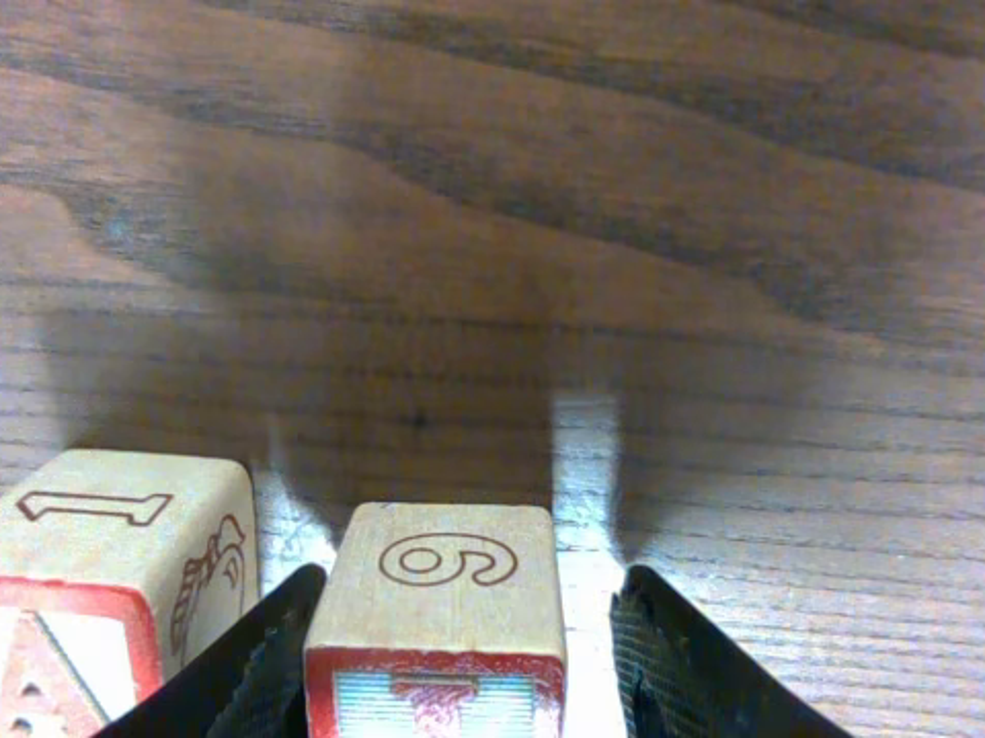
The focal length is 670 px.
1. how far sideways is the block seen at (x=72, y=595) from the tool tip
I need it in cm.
Should be 4.3 cm to the left.
